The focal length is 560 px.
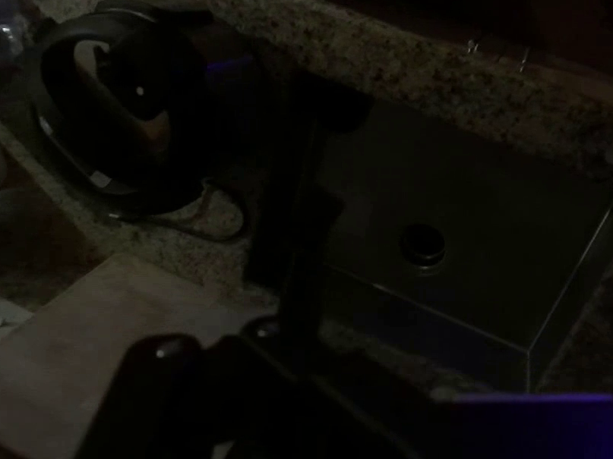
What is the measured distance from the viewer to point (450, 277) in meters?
0.983

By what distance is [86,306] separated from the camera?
91.7 centimetres

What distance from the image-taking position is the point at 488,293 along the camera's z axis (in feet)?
3.158

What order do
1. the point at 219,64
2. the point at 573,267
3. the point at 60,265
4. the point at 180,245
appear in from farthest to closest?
the point at 60,265 → the point at 180,245 → the point at 573,267 → the point at 219,64

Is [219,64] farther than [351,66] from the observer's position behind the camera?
No

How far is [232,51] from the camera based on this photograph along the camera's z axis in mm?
700

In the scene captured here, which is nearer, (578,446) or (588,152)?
(578,446)

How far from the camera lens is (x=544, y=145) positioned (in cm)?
68.6

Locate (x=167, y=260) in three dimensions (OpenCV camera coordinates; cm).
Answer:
(-23.8, 5.4, 100.0)

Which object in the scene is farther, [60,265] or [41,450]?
[60,265]

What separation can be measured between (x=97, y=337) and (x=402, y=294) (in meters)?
0.515

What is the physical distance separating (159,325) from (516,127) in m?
0.615

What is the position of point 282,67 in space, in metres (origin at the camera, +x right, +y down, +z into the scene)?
(-0.032, -0.225, 0.778)

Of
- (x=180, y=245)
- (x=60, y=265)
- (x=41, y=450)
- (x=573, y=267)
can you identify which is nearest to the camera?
(x=41, y=450)

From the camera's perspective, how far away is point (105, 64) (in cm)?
59.4

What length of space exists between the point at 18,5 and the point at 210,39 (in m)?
0.409

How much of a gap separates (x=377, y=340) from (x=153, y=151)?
49.4 cm

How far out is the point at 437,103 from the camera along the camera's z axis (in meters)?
0.717

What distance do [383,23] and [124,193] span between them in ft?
1.257

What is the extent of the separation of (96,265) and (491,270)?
27.99 inches

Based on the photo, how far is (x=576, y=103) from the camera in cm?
65.1

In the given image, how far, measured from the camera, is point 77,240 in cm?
106.2

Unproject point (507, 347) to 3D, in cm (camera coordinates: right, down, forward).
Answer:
(36.2, 21.3, 97.5)
